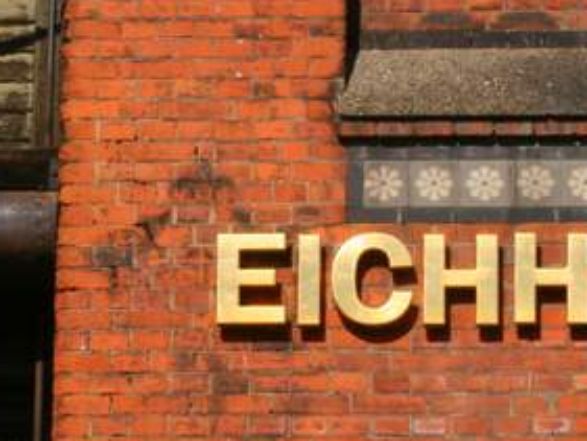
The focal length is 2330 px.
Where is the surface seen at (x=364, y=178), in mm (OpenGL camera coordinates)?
(275, 162, -9024)

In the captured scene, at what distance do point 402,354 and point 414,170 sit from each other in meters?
0.72

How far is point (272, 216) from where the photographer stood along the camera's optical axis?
9.00m

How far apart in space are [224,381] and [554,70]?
178 cm

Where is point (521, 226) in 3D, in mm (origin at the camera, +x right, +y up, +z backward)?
(873, -24, -8955)

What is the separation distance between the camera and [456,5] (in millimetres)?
9284

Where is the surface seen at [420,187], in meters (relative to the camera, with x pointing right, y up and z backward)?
(0.49, 0.13, -9.01)

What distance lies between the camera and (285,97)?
9108 mm

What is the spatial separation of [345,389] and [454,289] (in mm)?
564

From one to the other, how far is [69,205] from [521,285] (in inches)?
69.5

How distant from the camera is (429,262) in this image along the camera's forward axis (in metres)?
8.89

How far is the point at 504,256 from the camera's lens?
29.3ft

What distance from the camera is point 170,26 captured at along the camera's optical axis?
362 inches

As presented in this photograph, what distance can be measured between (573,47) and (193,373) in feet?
6.54

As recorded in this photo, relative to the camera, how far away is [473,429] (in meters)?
8.77

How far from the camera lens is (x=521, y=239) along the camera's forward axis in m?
8.90

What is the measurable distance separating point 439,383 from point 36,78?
7.14 feet

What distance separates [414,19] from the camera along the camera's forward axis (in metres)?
9.28
